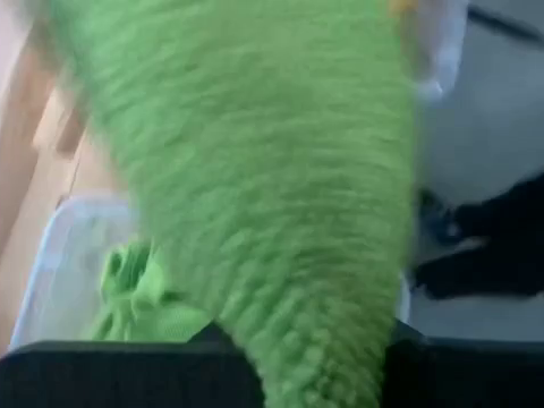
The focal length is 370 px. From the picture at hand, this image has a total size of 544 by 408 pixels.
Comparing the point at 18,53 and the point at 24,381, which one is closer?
the point at 24,381

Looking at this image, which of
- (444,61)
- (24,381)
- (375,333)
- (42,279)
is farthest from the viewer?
(42,279)

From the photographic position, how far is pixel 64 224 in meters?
0.37

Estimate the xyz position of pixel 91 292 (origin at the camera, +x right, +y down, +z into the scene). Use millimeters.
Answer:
(-186, 91, 366)

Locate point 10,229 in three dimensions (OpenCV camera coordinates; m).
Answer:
(-0.263, 0.026, 0.355)

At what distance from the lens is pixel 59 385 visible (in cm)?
3.4

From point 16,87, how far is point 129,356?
0.44 m

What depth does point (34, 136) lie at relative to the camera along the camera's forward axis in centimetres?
37.0

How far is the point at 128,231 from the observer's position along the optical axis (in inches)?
15.01

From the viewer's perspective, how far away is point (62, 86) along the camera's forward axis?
1.258 ft

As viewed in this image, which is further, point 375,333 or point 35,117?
point 35,117

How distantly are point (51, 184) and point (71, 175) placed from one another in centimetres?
2.2

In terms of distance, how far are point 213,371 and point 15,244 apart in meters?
0.41

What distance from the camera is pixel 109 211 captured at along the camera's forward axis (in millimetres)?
379

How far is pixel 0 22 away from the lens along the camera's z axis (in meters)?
0.38

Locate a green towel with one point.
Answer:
[266, 180]

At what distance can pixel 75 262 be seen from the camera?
1.200 ft

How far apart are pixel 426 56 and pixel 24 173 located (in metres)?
0.40
